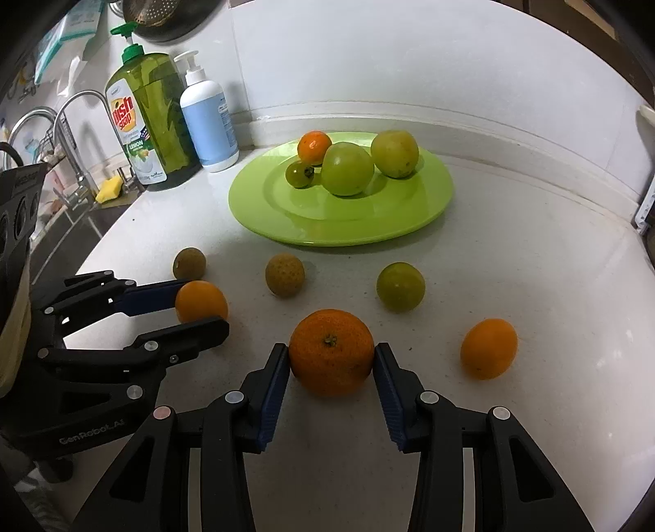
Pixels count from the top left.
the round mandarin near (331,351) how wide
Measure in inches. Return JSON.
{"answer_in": 1.5}
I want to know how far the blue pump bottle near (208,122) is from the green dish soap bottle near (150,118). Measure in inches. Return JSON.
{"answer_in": 3.5}
